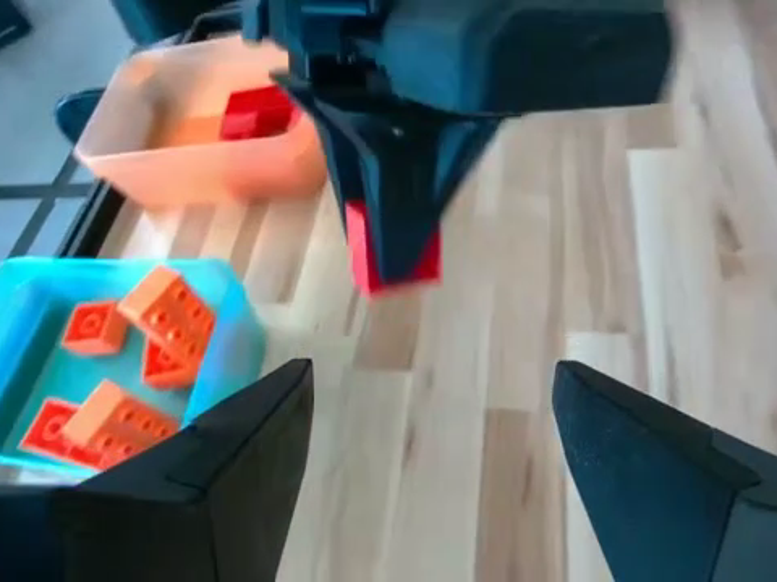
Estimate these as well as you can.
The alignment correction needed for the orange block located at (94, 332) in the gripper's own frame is 21.6 centimeters to the left and 9.0 centimeters down.
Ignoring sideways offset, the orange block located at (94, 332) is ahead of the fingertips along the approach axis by 22.9 centimeters.
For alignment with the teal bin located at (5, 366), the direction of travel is left.
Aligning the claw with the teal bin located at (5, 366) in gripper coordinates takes 27.4 centimeters to the left and 10.9 centimeters down.
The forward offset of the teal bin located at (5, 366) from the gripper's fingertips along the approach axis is 21.6 centimeters.
